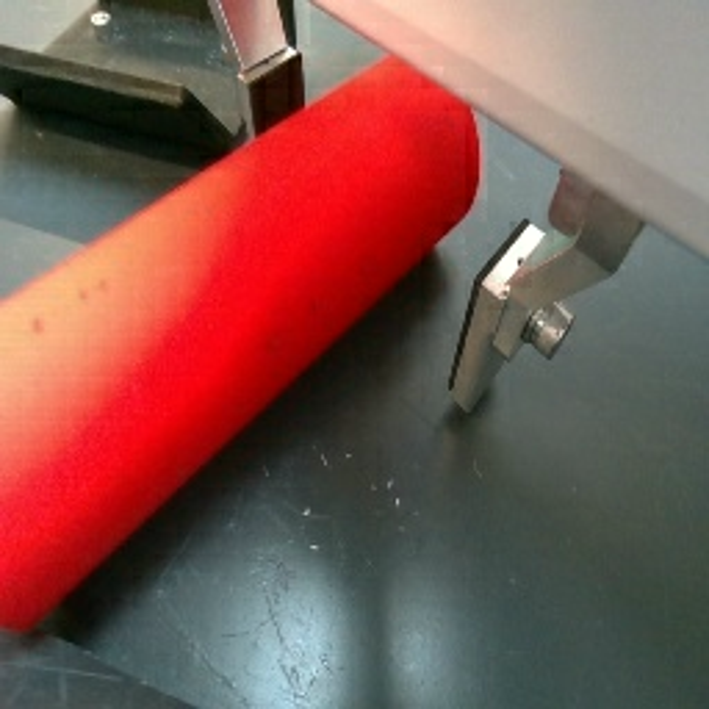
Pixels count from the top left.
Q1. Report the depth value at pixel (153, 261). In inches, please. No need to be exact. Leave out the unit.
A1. 4

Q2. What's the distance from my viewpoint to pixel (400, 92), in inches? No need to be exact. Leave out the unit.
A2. 5

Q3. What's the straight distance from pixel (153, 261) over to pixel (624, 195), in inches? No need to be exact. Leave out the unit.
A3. 4

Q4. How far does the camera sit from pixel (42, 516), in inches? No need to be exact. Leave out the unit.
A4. 3

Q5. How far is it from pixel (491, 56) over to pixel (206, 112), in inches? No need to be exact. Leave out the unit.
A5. 5

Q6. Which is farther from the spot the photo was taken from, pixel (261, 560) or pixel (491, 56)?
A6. pixel (261, 560)

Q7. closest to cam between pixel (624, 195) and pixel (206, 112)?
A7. pixel (624, 195)

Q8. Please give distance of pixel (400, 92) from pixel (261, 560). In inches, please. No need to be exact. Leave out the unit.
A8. 4

